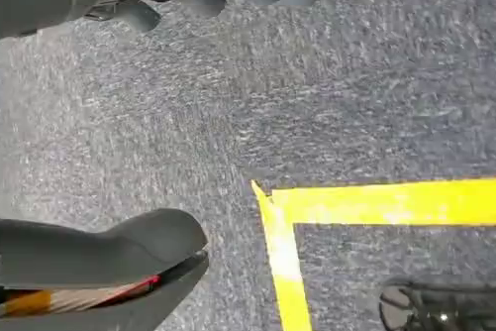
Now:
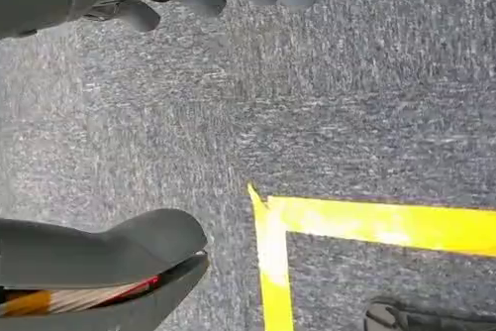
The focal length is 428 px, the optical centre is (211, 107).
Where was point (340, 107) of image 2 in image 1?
[333, 93]
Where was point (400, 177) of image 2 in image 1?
[399, 156]
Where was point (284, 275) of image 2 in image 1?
[296, 268]
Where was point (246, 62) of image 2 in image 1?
[237, 60]
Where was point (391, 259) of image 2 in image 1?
[400, 239]
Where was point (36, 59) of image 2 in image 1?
[35, 82]
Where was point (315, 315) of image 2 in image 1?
[330, 306]
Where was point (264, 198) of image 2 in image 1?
[268, 193]
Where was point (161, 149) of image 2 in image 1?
[164, 155]
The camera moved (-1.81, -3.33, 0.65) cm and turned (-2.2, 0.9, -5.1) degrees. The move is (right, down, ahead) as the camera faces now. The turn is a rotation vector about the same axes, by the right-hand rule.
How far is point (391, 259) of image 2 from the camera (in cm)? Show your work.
In image 1: (400, 239)
Lens distortion: small
Without the rotation = (400, 239) rotated by (2.2, -0.9, 5.1) degrees = (378, 236)
Parallax in y = 236 - 259 = -23 px
Pixels from centre = 236 - 107 = 129 px
Depth = (focal length * move down - pixels from centre * move ahead) / parallax = (428 * (-3.33) - 129 * 0.65) / (-23) = (-1425.24 - 83.85) / (-23) = -1509.09 / (-23) = 65.6 cm
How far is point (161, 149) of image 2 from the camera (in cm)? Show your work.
In image 1: (164, 155)
Lens distortion: small
Without the rotation = (164, 155) rotated by (2.2, -0.9, 5.1) degrees = (154, 134)
Parallax in y = 134 - 149 = -15 px
Pixels from centre = 134 - 107 = 27 px
Depth = (focal length * move down - pixels from centre * move ahead) / parallax = (428 * (-3.33) - 27 * 0.65) / (-15) = (-1425.24 - 17.55) / (-15) = -1442.79 / (-15) = 96.2 cm
